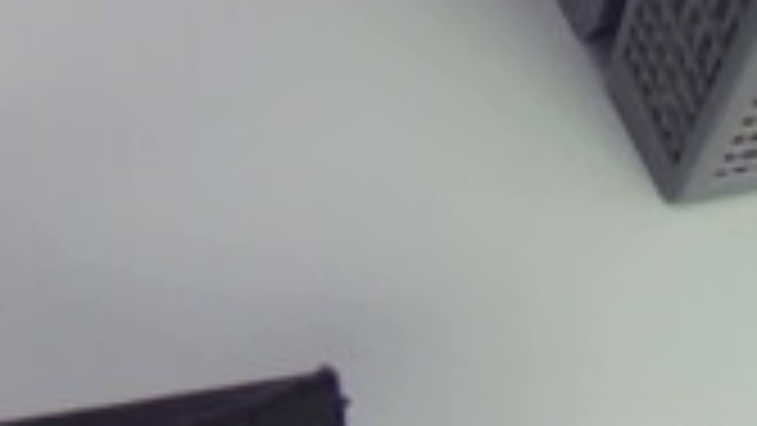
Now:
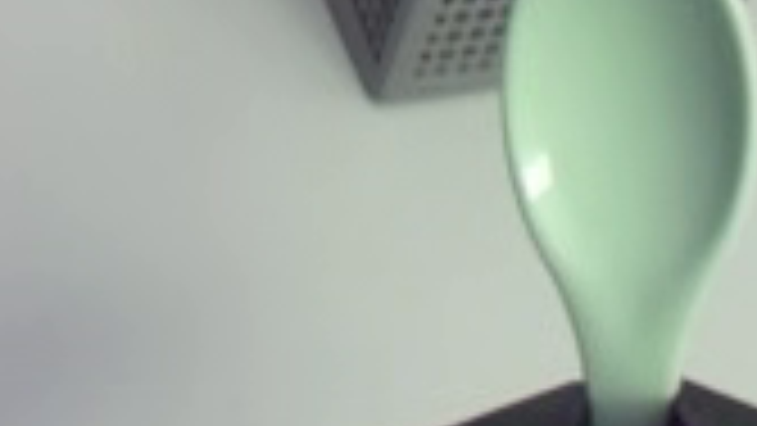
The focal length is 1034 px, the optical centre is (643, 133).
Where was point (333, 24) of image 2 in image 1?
[617, 118]
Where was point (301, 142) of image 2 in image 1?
[595, 252]
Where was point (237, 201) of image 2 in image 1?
[532, 320]
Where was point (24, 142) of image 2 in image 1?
[292, 262]
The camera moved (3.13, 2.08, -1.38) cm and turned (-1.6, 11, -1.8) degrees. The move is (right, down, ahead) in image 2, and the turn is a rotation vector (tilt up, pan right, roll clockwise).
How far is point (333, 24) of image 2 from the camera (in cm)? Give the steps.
In image 1: (617, 118)
Lens distortion: too large to triangulate
Estimated depth ≈ 31.2 cm
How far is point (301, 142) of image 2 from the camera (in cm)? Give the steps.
In image 1: (595, 252)
Lens distortion: too large to triangulate
Estimated depth ≈ 28.6 cm
